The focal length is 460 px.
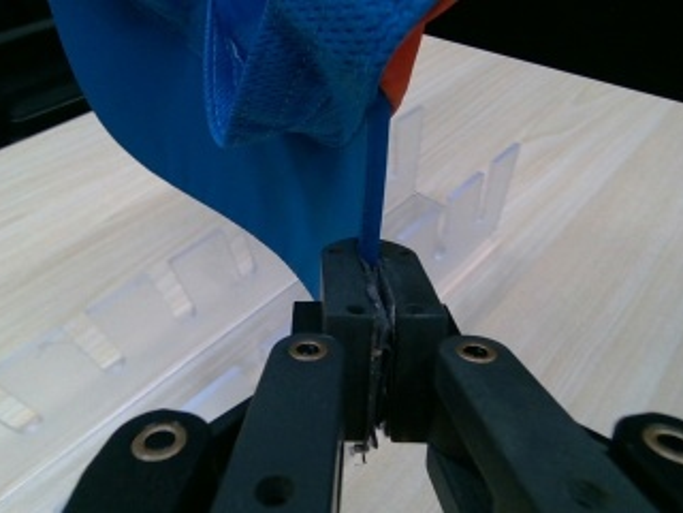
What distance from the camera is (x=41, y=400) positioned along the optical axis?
0.185 meters

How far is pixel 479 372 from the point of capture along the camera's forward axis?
0.226 feet

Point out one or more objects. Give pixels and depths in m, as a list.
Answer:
- cap [372, 201]: 0.097 m

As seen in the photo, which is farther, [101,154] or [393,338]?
[101,154]

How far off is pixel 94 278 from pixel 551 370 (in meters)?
0.271

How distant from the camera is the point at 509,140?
1.268 feet

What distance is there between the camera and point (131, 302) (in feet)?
0.645

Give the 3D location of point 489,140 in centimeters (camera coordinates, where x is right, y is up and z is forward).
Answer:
(12.2, 9.6, 38.7)

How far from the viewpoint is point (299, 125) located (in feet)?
0.338

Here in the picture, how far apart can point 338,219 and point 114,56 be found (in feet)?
0.325

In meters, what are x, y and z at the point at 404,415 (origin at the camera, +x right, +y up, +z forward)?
(0.011, -0.029, 0.084)

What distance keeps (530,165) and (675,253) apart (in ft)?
0.376

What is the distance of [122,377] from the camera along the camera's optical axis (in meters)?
0.214

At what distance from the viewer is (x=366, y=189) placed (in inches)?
3.81

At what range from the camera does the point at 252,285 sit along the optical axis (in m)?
0.253

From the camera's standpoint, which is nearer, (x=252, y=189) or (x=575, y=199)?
(x=252, y=189)

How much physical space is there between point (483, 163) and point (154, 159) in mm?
261

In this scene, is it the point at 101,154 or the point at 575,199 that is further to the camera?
the point at 101,154
